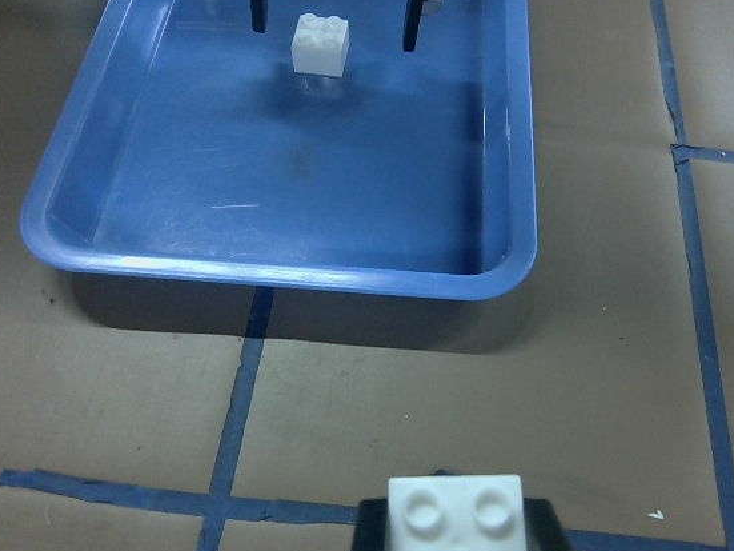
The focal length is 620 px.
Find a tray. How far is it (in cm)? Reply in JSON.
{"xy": [207, 162], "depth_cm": 36.9}
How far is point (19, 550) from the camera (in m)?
0.27
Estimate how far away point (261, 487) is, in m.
0.29
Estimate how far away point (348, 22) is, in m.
0.43
